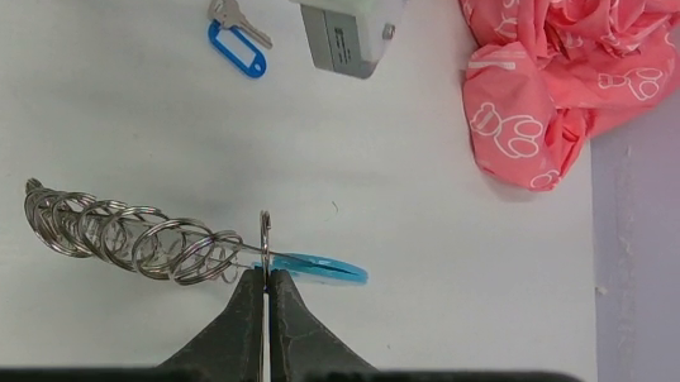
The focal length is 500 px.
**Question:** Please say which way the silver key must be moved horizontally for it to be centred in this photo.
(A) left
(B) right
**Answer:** (B) right

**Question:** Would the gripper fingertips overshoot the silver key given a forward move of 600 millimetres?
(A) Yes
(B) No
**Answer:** (A) Yes

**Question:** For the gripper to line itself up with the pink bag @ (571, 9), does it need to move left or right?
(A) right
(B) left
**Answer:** (A) right

